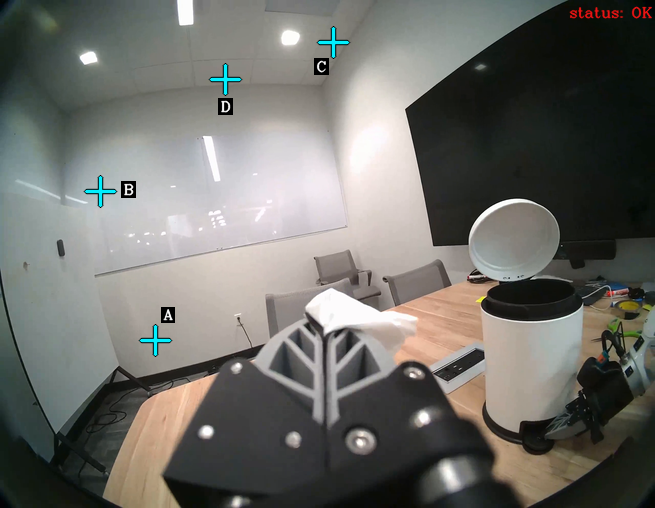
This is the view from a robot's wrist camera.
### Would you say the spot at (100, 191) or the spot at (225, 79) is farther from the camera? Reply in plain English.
From the camera's viewpoint, the farther of the spot at (100, 191) and the spot at (225, 79) is the spot at (225, 79).

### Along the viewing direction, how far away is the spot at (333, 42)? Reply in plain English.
Judging by eye, the spot at (333, 42) is 2.22 metres from the camera.

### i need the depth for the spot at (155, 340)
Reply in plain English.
The spot at (155, 340) appears at a camera distance of 2.30 metres.

